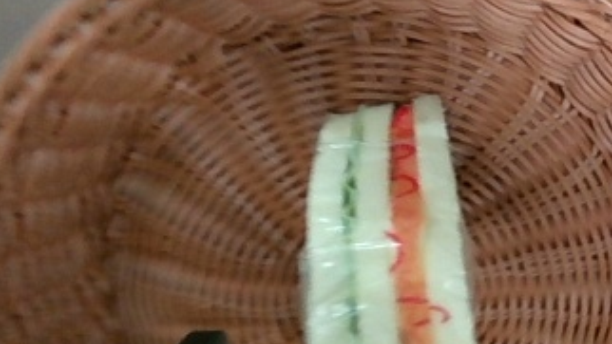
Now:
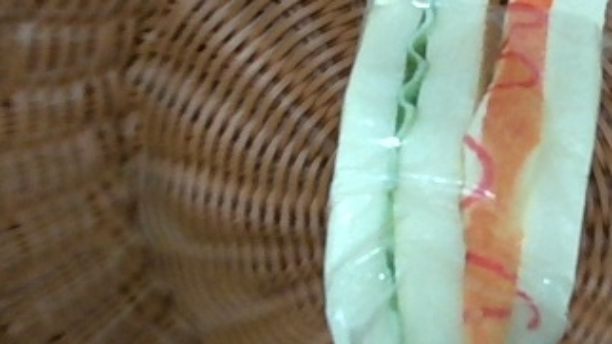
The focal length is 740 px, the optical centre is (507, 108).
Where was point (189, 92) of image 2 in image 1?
[166, 200]
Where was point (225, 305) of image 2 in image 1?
out of view
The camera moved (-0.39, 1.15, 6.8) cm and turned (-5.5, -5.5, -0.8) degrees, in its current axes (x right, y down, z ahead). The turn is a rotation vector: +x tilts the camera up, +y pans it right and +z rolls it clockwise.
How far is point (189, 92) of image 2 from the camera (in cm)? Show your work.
Same point in image 1: (166, 200)
Lens distortion: small
Corrected for the turn = (166, 200) rotated by (5.5, 5.5, 0.8) degrees = (250, 122)
Shift in x = 250 - 189 = 61 px
Pixels from centre = 250 - 507 = -257 px
Depth = (focal length × move right - pixels from centre × move ahead) / shift = (740 × (-0.39) - (-257) × 6.8) / 61 = (-288.6 - (-1747.6)) / 61 = 1459 / 61 = 23.9 cm
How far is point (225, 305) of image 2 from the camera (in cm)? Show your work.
Same point in image 1: out of view, so can't triangulate
Depth by eye ≈ 26.1 cm
